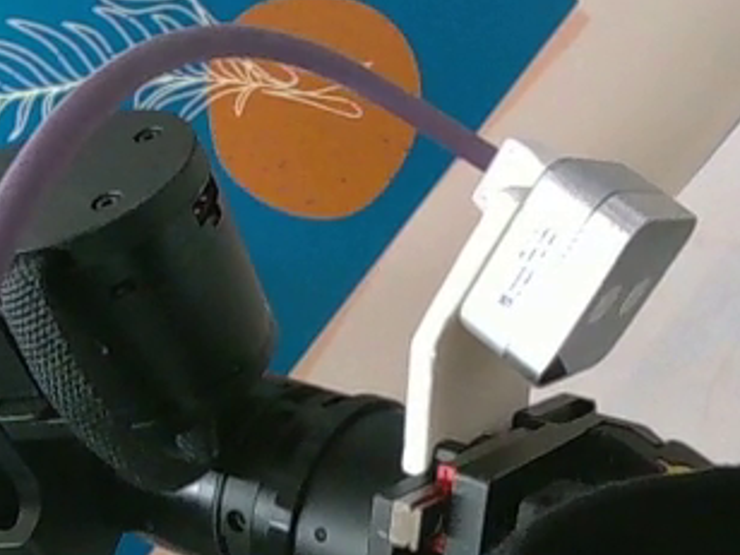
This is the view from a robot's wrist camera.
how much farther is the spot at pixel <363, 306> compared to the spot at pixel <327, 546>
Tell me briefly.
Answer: 53.5 centimeters behind.
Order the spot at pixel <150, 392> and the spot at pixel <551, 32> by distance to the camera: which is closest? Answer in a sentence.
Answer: I'd say the spot at pixel <150, 392>.
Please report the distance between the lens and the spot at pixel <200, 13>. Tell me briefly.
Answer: Roughly 67.7 centimeters from the viewpoint.
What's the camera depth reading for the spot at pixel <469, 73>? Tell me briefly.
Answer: 72.2 centimeters from the camera.
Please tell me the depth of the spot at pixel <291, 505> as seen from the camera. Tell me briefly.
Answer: Around 22.4 centimeters.
